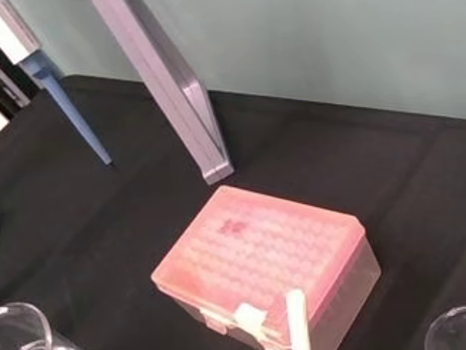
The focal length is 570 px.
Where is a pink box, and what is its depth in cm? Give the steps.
Position in the image: (250, 247)
Edge pixels: (195, 218), (353, 316)
Size in the image = sqrt((353 - 195)^2 + (316 - 218)^2) = 186 px
Physical size ≈ 12.1 cm
Depth = focal length * physical size / size in the image = 570 * 12.1 / 186 = 37.1 cm
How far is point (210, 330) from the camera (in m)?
0.384
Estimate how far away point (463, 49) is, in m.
0.716
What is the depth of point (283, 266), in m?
0.319
